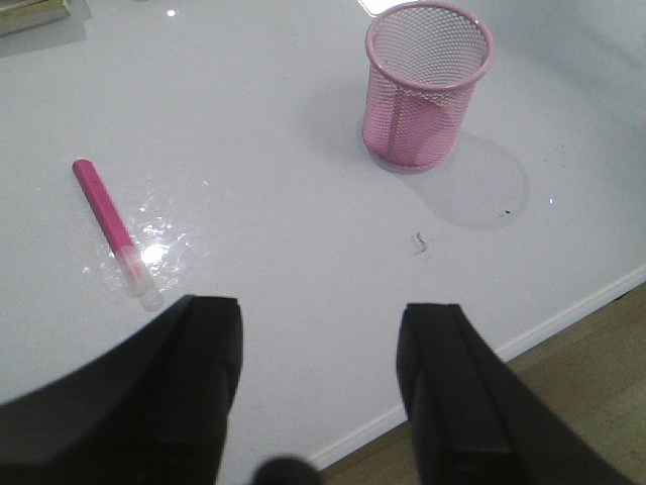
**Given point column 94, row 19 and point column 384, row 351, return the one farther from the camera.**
point column 94, row 19

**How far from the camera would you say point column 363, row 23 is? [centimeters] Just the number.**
50.0

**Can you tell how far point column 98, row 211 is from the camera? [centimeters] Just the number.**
38.2

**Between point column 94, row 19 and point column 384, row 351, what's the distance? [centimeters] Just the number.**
43.0

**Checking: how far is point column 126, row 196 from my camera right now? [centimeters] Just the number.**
40.3

